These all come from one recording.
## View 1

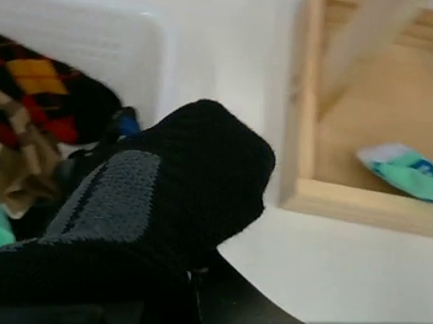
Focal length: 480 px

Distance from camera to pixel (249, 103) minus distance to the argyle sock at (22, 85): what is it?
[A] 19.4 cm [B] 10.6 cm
B
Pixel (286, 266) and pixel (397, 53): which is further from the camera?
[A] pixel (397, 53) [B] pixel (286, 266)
A
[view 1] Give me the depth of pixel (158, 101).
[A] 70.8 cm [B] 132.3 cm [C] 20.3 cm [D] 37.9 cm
D
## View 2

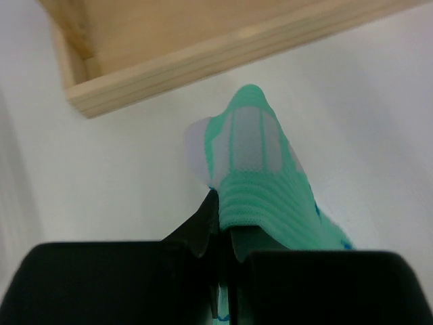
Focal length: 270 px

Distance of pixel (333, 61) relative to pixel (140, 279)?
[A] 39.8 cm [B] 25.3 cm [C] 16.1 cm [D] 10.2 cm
A
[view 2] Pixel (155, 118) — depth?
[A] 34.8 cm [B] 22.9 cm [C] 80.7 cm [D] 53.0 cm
A
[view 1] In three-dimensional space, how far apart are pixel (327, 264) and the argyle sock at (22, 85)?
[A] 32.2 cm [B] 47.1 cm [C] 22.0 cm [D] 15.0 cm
A
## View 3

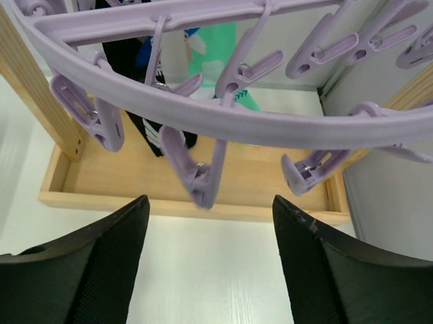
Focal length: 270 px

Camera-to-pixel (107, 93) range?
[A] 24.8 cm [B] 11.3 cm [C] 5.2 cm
B
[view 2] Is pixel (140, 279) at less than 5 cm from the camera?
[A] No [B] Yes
B
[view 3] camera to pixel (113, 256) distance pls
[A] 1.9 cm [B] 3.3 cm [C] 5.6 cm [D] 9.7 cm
D
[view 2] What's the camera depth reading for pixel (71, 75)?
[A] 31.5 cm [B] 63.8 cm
A
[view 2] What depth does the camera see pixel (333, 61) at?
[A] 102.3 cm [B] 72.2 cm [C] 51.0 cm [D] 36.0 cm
D
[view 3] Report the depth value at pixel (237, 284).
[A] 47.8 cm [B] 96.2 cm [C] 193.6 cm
A
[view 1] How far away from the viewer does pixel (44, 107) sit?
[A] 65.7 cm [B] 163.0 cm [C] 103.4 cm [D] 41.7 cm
D
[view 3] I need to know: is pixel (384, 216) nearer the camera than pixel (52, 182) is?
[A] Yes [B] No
B
